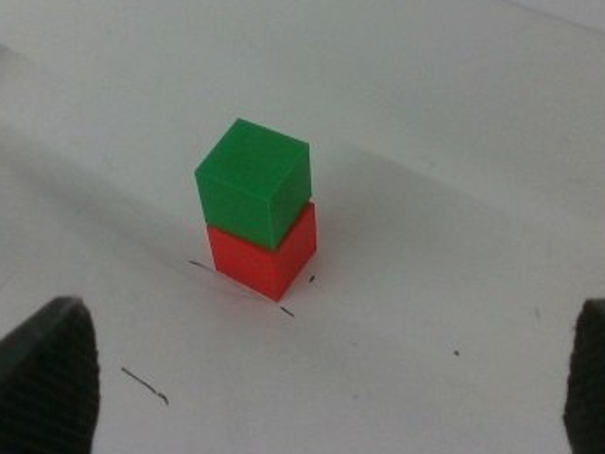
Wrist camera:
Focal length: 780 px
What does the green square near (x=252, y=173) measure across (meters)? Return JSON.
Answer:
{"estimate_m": 0.068}
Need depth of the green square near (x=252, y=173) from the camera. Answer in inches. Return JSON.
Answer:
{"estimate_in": 17.9}
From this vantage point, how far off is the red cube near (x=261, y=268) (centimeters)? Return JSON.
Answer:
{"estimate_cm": 49.6}
